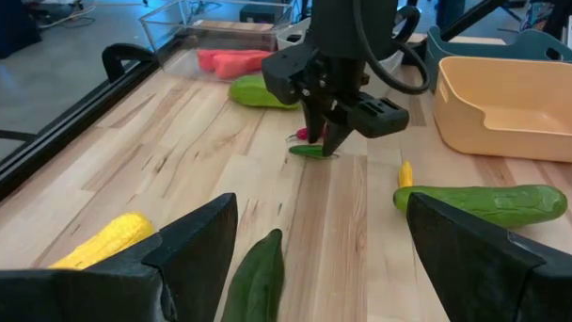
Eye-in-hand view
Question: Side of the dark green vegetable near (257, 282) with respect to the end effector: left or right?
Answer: left

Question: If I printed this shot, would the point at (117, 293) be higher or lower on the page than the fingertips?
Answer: lower

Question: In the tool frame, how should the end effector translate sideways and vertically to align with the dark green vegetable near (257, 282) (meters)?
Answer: 0.040 m to the left / 0.121 m down

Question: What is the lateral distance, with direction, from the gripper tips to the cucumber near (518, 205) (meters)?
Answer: 0.204 m to the right

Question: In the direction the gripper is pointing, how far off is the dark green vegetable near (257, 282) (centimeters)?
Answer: 9.6 cm

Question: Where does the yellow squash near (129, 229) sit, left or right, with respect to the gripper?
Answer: left

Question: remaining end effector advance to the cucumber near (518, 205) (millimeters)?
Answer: 160 mm

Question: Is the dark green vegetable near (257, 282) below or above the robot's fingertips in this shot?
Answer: below

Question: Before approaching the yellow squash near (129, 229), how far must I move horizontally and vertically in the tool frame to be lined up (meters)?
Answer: 0.156 m to the left / 0.096 m down

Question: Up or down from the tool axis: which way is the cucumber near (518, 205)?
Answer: down

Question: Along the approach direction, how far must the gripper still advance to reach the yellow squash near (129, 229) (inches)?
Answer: 5.2 in

